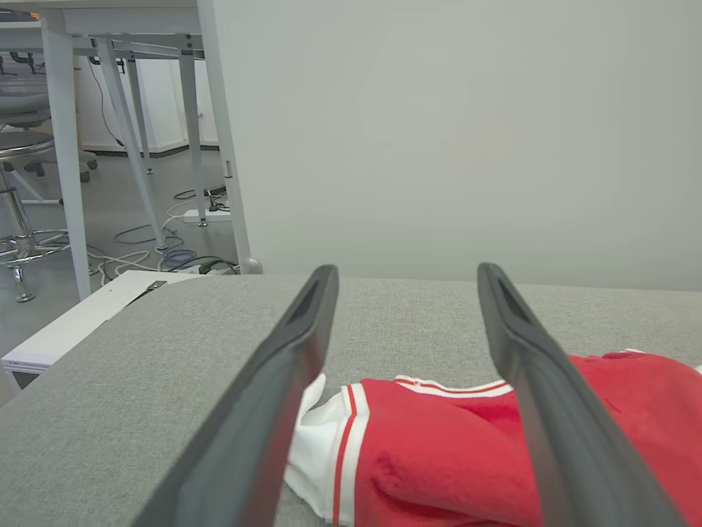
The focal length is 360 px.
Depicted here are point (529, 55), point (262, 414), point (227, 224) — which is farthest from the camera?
point (227, 224)

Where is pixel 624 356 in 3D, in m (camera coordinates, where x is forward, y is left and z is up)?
(0.298, -0.249, -0.086)

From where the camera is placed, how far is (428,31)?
526 mm

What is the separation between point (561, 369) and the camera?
0.215 ft

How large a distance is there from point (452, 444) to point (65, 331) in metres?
0.799

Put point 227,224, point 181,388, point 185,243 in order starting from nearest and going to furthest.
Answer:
point 181,388
point 185,243
point 227,224

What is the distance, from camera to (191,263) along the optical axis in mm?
1323

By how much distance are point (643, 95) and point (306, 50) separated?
549 millimetres

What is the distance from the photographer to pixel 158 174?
8.243 feet

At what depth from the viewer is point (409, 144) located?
61.5 cm

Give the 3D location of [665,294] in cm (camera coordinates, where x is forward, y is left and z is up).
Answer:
(44.3, -43.7, -4.5)

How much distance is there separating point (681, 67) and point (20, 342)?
1.537 m

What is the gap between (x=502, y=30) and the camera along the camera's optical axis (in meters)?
0.503

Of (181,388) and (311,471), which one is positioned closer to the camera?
(311,471)

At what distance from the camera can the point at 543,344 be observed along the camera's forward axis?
0.234 ft

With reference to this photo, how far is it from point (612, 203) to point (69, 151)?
4.010 feet

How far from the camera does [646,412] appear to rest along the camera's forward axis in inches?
8.52

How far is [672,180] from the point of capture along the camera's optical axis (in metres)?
0.542

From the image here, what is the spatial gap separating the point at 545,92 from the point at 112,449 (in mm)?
684

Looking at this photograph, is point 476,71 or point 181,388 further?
point 476,71

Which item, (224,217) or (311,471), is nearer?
(311,471)

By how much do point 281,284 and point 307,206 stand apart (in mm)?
272

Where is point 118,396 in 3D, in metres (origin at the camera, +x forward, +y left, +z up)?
(0.324, 0.197, -0.113)
